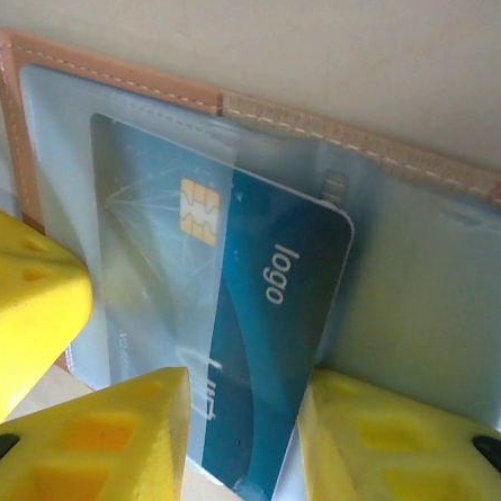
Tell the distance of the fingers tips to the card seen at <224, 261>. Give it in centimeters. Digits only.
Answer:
2.9
